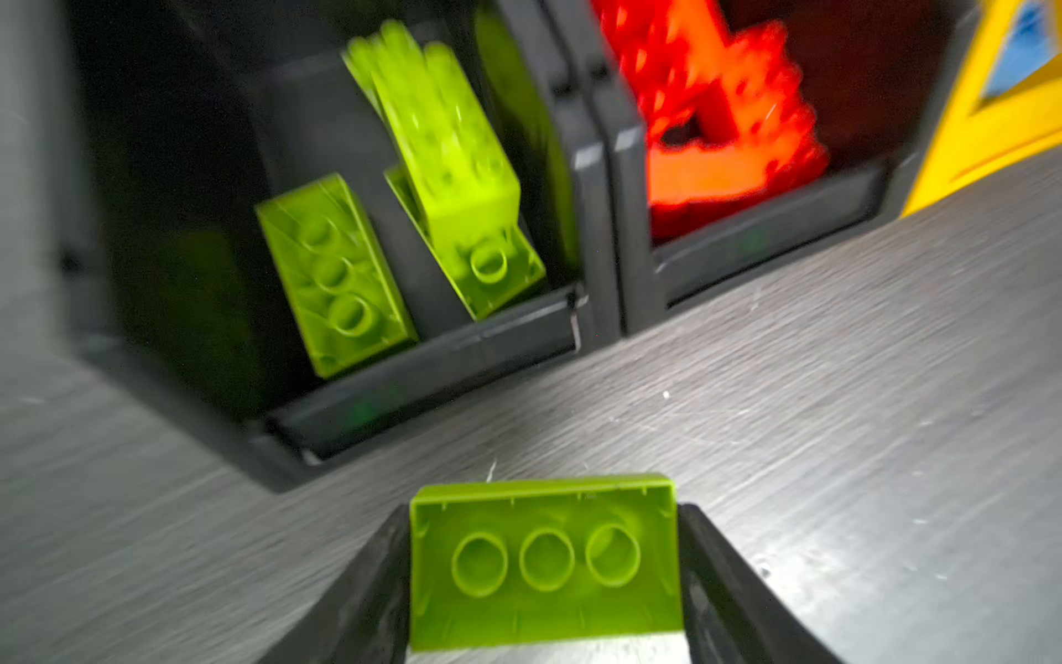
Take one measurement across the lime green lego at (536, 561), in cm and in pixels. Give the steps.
Real size ≈ 6.1 cm
Edge pixels: (411, 569), (677, 554)
Size in pixels = sqrt((677 - 411)^2 + (569 - 554)^2) = 266 px
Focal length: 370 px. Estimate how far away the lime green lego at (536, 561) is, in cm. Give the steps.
Distance = focal length * real size / size in pixels = 370 * 6.1 / 266 = 8.5 cm
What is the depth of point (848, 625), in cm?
14.4
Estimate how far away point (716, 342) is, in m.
0.164
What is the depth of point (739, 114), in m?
0.145
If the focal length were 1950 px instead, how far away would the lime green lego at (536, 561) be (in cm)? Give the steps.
Distance = focal length * real size / size in pixels = 1950 * 6.1 / 266 = 44.7 cm
